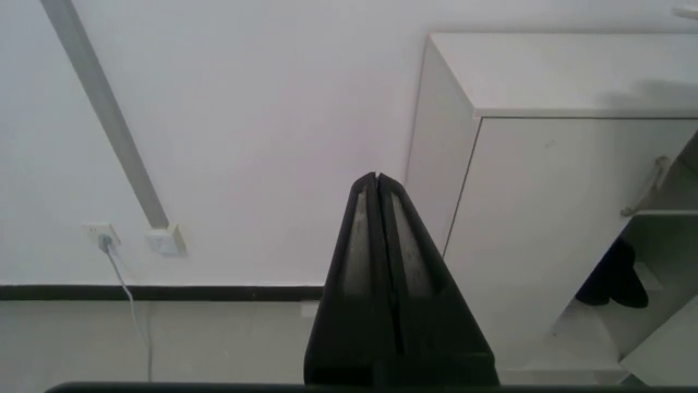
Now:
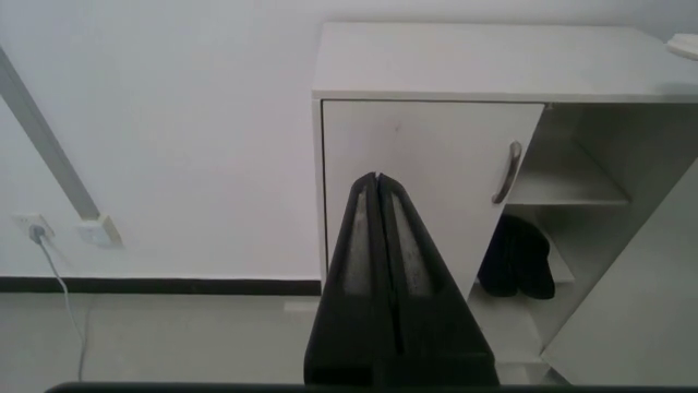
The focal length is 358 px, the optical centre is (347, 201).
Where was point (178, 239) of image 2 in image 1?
[245, 247]
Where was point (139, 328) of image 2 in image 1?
[202, 335]
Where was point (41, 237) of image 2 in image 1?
[109, 246]
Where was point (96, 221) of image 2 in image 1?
[165, 230]
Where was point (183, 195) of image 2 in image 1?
[257, 204]
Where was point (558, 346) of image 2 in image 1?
[643, 354]
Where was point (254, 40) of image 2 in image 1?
[352, 50]
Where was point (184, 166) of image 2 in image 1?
[263, 175]
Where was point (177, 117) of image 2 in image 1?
[263, 127]
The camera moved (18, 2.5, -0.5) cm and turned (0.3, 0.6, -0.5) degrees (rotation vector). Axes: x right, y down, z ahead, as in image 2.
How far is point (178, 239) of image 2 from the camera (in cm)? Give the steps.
In image 1: (245, 247)
Lens distortion: small
With the camera's turn undone = (245, 247) rotated by (-0.3, -0.6, 0.5) degrees = (240, 248)
Parallax in x = 240 - 178 = 62 px
Pixels from centre = 240 - 347 = -107 px
Depth = (focal length · move right - pixels from centre · move ahead) / parallax = (358 · 18 - (-107) · (-0.5)) / 62 = (6444 - 53.5) / 62 = 6390.5 / 62 = 103.1 cm
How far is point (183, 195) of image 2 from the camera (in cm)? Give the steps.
In image 1: (257, 204)
Lens distortion: small
With the camera's turn undone = (257, 204) rotated by (-0.3, -0.6, 0.5) degrees = (253, 205)
Parallax in x = 253 - 183 = 70 px
Pixels from centre = 253 - 347 = -94 px
Depth = (focal length · move right - pixels from centre · move ahead) / parallax = (358 · 18 - (-94) · (-0.5)) / 70 = (6444 - 47) / 70 = 6397 / 70 = 91.4 cm
